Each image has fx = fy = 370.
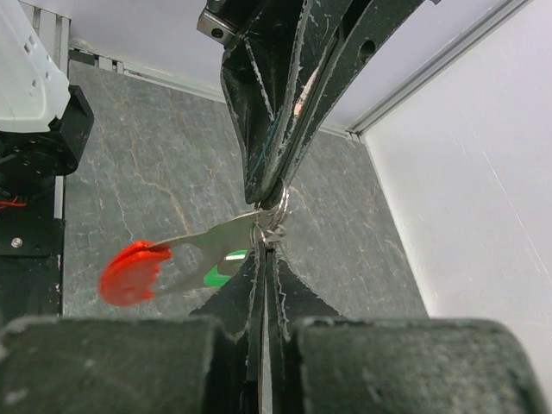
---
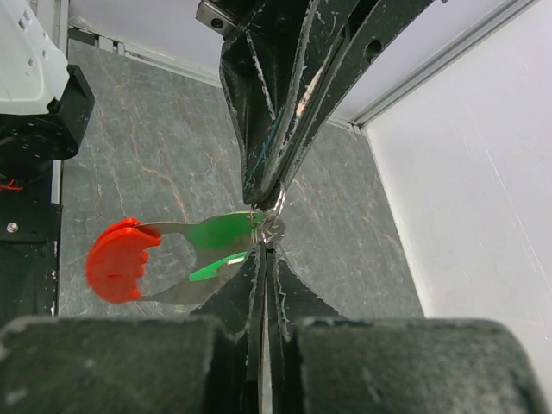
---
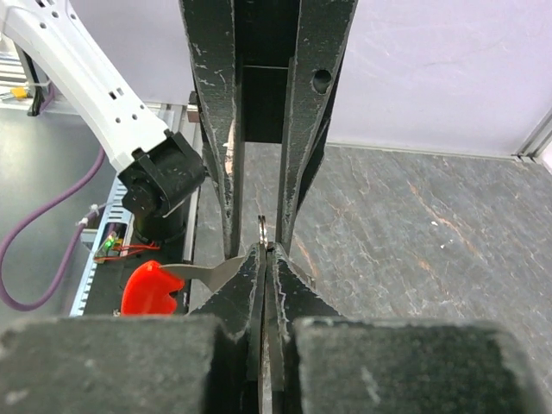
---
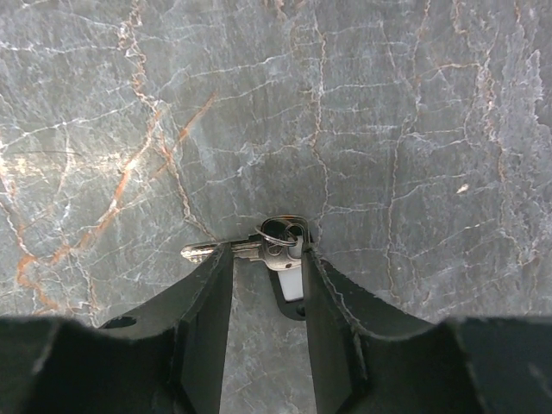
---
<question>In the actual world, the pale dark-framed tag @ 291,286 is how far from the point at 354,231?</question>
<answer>Roughly 3.6 cm.</answer>
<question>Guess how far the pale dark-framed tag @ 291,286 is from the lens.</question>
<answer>Roughly 16.3 cm.</answer>
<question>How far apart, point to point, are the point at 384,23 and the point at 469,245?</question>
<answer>Roughly 10.5 cm.</answer>
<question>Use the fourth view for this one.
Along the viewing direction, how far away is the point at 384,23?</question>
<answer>Roughly 13.8 cm.</answer>
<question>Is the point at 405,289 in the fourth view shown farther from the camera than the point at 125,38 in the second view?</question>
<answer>No.</answer>
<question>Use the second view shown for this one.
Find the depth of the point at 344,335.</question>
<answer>Roughly 3.3 cm.</answer>
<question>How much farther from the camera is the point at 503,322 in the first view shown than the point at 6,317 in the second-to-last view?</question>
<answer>32.2 cm.</answer>
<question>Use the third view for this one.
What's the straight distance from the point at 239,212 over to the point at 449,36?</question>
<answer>Roughly 65.9 cm.</answer>
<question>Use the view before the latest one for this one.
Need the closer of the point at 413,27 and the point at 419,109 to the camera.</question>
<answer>The point at 413,27.</answer>
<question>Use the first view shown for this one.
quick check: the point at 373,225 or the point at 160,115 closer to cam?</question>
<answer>The point at 160,115.</answer>
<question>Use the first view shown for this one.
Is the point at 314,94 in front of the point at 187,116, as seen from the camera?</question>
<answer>Yes.</answer>
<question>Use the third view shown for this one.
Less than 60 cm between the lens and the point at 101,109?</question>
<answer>Yes.</answer>
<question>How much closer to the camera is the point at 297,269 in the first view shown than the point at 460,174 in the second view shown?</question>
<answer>16.7 cm.</answer>
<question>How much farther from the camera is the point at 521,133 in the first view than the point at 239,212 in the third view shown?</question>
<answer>56.7 cm.</answer>
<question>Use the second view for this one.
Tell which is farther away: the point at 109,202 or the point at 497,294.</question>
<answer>The point at 497,294.</answer>
